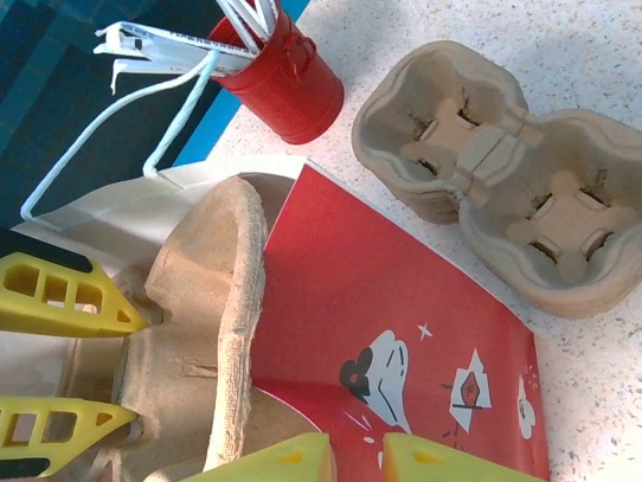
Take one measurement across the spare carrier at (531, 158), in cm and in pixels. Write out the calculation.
Actual span ≈ 9.7 cm
Edge pixels: (466, 242), (571, 109)
Apparent span = √((571 - 466)² + (242 - 109)²) = 169 px
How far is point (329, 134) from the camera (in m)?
0.495
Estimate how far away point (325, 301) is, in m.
0.133
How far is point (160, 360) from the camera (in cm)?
17.5
